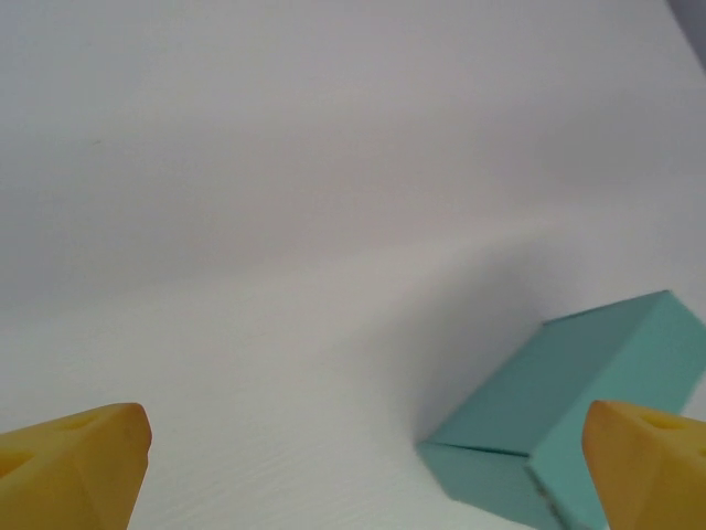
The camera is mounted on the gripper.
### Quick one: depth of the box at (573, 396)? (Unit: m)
0.205

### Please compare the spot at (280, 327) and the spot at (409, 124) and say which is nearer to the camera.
spot at (280, 327)

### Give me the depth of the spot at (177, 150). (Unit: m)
0.284

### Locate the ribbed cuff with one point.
not in frame

